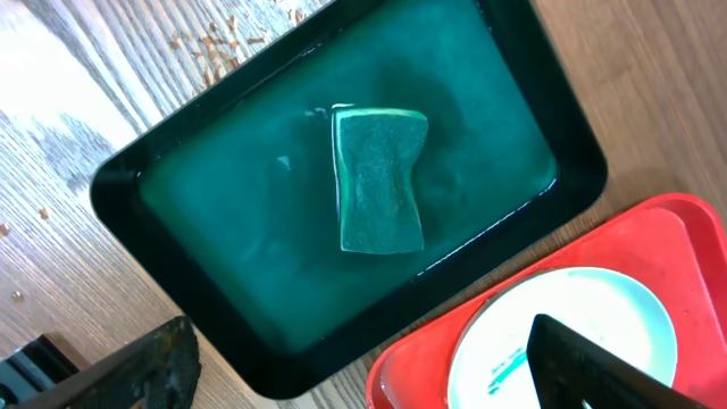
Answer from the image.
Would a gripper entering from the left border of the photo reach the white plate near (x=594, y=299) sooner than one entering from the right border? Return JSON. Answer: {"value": "no"}
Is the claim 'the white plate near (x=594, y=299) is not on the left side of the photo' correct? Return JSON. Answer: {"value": "yes"}
